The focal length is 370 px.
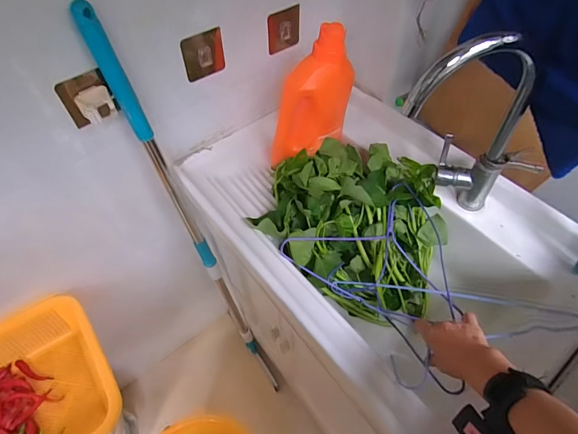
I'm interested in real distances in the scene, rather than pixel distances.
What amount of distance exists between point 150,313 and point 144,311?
0.090 feet

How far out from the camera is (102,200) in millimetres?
784

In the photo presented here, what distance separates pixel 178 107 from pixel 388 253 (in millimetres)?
495

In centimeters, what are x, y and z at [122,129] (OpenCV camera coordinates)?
(-31.3, -16.4, 68.7)

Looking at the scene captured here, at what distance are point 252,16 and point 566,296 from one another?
0.724 meters

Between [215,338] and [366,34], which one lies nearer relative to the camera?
[366,34]

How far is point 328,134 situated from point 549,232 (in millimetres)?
451

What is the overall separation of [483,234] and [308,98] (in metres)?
0.418

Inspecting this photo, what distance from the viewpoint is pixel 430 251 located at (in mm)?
765

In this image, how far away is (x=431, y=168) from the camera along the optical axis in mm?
695

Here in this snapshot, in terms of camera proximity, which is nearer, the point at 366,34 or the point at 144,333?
the point at 366,34

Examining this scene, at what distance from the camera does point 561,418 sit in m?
0.317

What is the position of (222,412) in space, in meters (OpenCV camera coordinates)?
(-0.226, 0.657, 1.236)

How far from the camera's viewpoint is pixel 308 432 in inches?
46.47

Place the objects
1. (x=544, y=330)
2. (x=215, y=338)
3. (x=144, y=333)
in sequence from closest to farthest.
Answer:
1. (x=544, y=330)
2. (x=144, y=333)
3. (x=215, y=338)

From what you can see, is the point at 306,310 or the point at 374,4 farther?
the point at 374,4

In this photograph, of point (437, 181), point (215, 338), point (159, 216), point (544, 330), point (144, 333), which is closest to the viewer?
point (544, 330)

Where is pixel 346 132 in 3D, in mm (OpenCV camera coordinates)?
(146, -214, 931)

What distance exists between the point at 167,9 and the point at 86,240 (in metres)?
0.524

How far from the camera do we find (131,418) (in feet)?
3.612

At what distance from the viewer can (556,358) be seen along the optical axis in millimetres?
539

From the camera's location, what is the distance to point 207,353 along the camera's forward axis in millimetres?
1301

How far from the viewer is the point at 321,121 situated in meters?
0.733
